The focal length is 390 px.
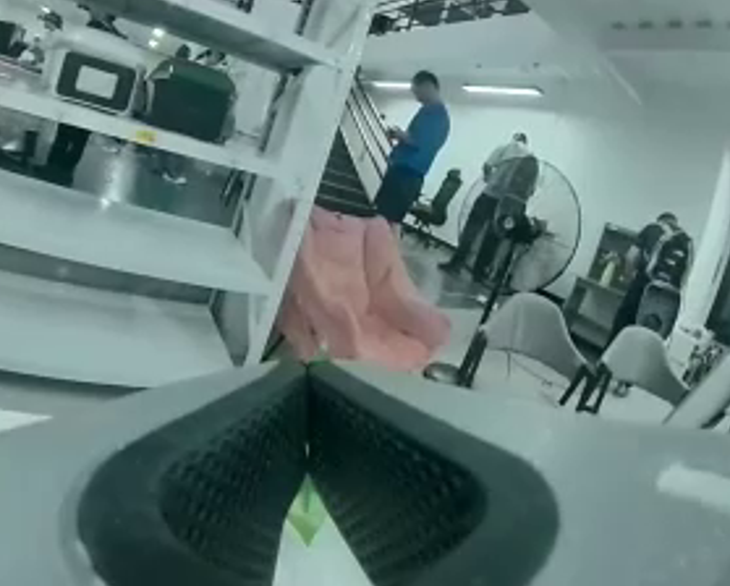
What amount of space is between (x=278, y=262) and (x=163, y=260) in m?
0.408

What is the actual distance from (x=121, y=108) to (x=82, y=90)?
0.138 m

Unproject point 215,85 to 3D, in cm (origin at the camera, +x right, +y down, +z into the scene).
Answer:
(-48.3, -66.0, 109.1)

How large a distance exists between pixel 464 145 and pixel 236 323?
15.520ft

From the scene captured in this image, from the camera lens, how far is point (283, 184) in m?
1.706

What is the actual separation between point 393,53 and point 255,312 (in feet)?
16.482

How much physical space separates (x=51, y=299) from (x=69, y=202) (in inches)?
19.10

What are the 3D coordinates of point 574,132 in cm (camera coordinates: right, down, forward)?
(259.8, -178.2, 430.8)

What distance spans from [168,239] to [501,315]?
1.453 m

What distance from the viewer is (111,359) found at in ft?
4.503

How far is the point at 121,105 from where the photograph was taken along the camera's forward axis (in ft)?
3.238

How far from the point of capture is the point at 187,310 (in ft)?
6.249

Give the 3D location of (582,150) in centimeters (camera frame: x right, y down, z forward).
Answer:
(262.9, -153.0, 426.8)

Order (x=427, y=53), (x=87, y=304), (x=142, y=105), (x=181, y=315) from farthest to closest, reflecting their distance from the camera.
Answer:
1. (x=427, y=53)
2. (x=181, y=315)
3. (x=87, y=304)
4. (x=142, y=105)

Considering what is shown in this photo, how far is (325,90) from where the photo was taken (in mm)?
1535

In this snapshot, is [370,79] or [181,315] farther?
[370,79]

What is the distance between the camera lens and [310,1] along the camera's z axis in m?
1.502

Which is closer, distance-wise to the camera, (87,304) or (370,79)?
(87,304)

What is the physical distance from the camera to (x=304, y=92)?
1.561 m

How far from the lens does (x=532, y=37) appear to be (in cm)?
350.8

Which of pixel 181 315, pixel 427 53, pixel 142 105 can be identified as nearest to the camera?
pixel 142 105

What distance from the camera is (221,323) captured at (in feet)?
6.387

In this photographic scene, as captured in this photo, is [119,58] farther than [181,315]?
No
